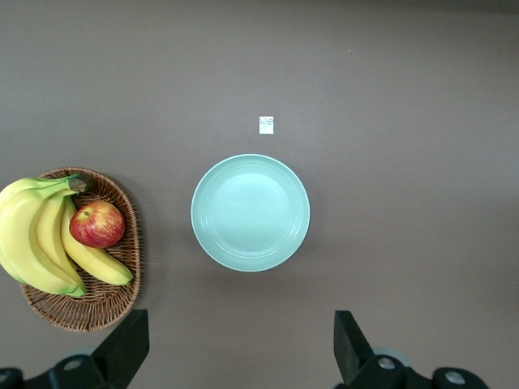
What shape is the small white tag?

Roughly square

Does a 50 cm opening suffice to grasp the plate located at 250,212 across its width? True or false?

True.

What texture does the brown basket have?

A woven wicker texture

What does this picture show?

A gray surface seen from above holds a light teal plate, a small white tag and a brown basket with bananas and a red apple, with black gripper parts at the bottom edge.

